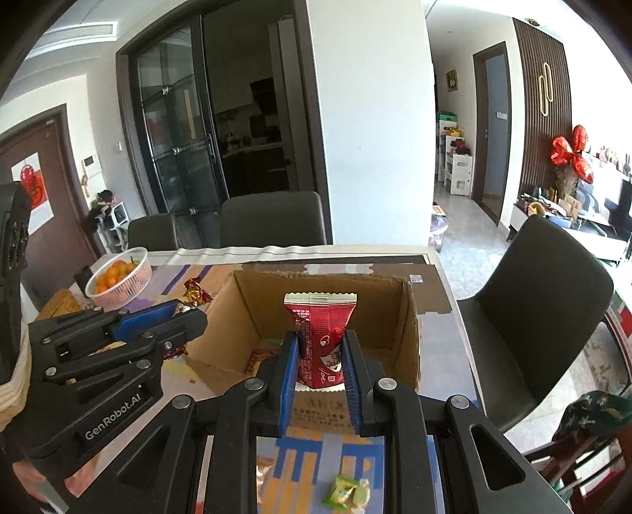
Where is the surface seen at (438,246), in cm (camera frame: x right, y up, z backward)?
(98.3, 21.7, -183.8)

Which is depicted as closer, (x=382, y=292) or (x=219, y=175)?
(x=382, y=292)

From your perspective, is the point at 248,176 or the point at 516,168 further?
the point at 248,176

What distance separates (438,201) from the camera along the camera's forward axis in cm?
284.8

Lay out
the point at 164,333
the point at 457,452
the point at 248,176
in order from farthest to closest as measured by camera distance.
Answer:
the point at 248,176
the point at 164,333
the point at 457,452

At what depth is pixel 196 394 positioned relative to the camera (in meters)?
0.33

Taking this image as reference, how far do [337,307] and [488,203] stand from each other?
3.53 meters

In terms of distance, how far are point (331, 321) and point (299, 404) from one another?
0.14m

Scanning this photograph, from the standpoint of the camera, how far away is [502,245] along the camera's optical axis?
1890 millimetres

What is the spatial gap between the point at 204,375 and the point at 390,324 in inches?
9.59

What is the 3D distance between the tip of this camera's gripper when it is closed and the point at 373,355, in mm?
254

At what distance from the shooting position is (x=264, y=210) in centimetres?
76.9

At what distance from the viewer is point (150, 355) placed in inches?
3.43

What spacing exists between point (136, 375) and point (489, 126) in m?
3.71

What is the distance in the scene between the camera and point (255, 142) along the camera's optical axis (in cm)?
318.5

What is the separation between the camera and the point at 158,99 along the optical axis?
1161 millimetres

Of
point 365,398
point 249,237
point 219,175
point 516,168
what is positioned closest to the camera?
point 365,398

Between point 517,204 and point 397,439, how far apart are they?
251.5 centimetres

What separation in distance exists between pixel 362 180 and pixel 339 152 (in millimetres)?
198

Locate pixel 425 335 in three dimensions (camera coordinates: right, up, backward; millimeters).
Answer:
(182, -108, -382)

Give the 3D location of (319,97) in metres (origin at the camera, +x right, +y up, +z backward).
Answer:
(-0.002, 0.891, -1.010)

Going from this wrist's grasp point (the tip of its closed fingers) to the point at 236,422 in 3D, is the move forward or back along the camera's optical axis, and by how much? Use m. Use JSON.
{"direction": "back", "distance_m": 0.073}

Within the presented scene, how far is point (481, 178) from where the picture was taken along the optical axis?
2.65 m

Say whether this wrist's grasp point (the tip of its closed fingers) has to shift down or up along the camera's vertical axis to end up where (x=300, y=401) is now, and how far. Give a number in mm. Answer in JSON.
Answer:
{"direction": "down", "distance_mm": 82}

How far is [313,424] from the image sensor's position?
25.0 cm

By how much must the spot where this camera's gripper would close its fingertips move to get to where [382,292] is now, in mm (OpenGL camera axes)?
(75, 12, -159)
